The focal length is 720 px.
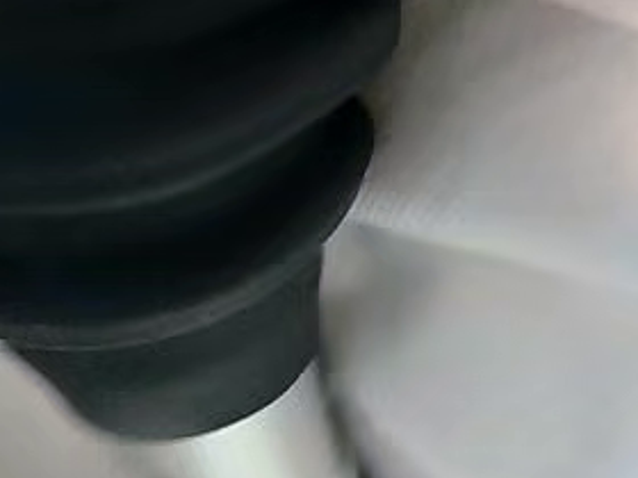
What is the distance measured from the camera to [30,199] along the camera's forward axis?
2.80 inches

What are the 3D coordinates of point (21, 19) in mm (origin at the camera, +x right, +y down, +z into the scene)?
(-22, -16, 62)

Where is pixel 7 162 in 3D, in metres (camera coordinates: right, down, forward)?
(-0.025, -0.006, 0.066)

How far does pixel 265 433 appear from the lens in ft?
0.409

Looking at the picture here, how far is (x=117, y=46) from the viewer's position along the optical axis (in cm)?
6.8

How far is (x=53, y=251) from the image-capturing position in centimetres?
8.2

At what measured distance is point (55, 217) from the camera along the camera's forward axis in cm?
7.9

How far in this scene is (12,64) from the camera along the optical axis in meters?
0.065

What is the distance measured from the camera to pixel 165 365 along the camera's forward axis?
0.330 feet

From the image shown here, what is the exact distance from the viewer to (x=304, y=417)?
0.127m

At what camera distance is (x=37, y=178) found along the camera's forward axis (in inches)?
2.70
